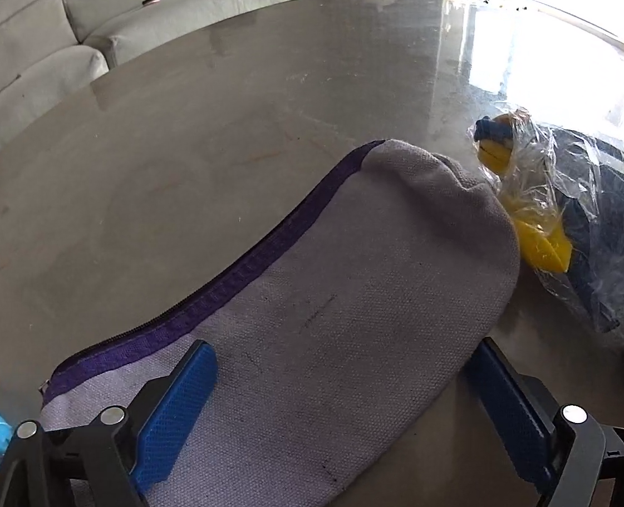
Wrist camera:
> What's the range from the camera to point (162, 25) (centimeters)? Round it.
81cm
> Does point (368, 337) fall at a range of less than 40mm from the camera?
no
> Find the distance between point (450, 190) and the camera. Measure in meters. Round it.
0.11m
